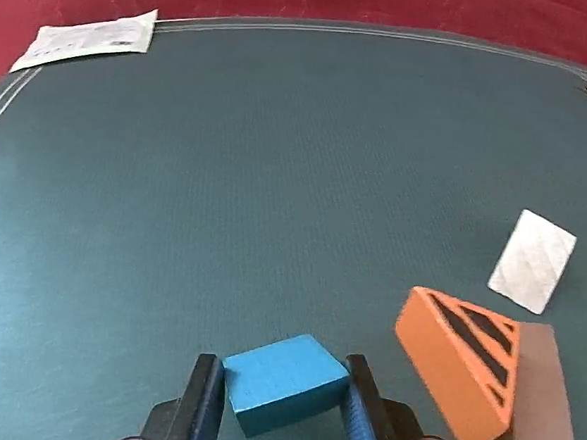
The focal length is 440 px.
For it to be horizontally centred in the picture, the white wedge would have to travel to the left.
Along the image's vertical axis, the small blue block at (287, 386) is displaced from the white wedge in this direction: down.
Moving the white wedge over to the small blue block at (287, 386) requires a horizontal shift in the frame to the left.
